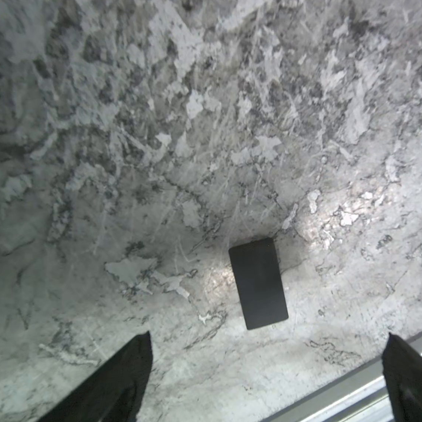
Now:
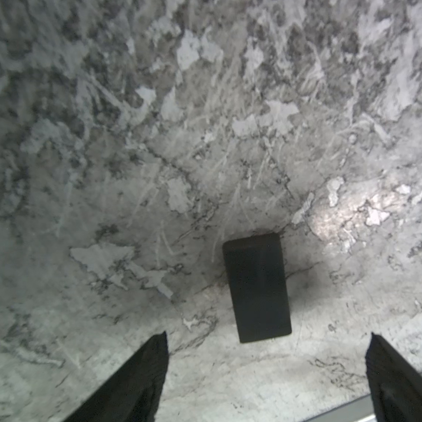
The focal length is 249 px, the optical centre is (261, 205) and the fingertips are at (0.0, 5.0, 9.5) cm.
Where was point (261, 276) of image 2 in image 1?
[260, 274]
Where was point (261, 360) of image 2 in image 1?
[265, 346]
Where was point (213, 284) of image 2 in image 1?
[222, 284]
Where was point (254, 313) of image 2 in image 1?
[257, 306]
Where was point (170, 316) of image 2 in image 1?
[187, 313]
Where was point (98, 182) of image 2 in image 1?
[127, 208]
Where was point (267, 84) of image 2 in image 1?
[255, 124]
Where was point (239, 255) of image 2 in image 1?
[242, 258]
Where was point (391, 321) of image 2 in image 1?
[368, 303]
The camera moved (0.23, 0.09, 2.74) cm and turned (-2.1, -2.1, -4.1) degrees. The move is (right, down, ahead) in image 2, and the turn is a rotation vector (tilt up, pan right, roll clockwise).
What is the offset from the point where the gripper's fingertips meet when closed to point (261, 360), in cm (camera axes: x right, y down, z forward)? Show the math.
Same point in image 1: (265, 346)
Lens distortion: small
With the camera's turn undone = (265, 346) rotated by (2.1, 2.1, 4.1) degrees = (264, 335)
Shift in y = 335 − 360 = -25 px
Pixels from centre = 335 − 205 = 130 px
Depth = (focal length × move down − pixels from centre × move ahead) ÷ shift = (249 × 0.09 − 130 × 2.74) ÷ (-25) = (22.41 − 356.2) ÷ (-25) = -333.79 ÷ (-25) = 13.4 cm
Right of the camera ≈ -0.1 cm
Down from the camera ≈ 7.8 cm
Offset = (right, down, depth) − fingertips = (-0.1, 7.8, 13.4) − (0.0, 5.0, 9.5) = (-0.1, 2.8, 3.9) cm
Between the fingers? no
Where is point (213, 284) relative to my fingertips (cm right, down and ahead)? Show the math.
Same point in image 1: (222, 284)
Lens distortion: small
With the camera's turn undone = (222, 284) rotated by (2.1, 2.1, 4.1) degrees = (227, 271)
Shift in x = 227 − 213 = 14 px
Pixels from centre = 227 − 261 = -34 px
Depth = (focal length × move right − pixels from centre × move ahead) ÷ shift = (249 × 0.23 − (-34) × 2.74) ÷ 14 = (57.27 − (-93.16)) ÷ 14 = 150.43 ÷ 14 = 10.7 cm
Right of the camera ≈ -2.1 cm
Down from the camera ≈ 3.2 cm
Offset = (right, down, depth) − fingertips = (-2.1, 3.2, 10.7) − (0.0, 5.0, 9.5) = (-2.1, -1.8, 1.2) cm
Between the fingers? no
